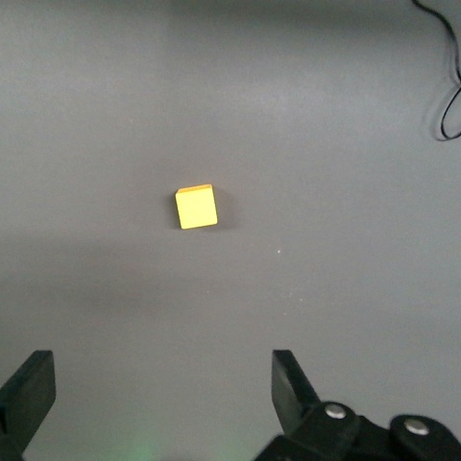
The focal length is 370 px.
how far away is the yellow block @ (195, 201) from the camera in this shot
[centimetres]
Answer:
The yellow block @ (195, 201) sits about 49.7cm away.
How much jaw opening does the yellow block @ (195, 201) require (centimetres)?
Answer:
5.0cm, roughly.
